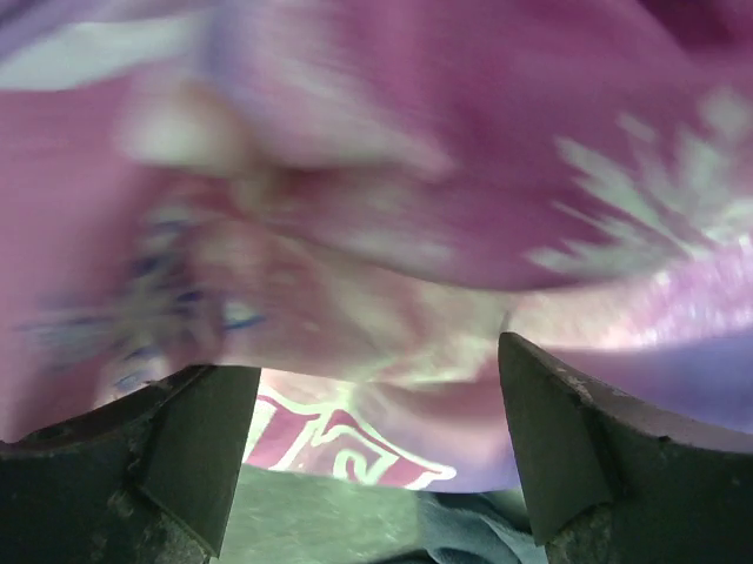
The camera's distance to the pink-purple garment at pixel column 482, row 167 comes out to 0.140 m.
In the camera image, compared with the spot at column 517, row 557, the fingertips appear higher.
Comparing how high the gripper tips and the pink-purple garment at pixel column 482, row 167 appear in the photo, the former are lower.
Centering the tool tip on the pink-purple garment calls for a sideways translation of 0.033 m to the right.
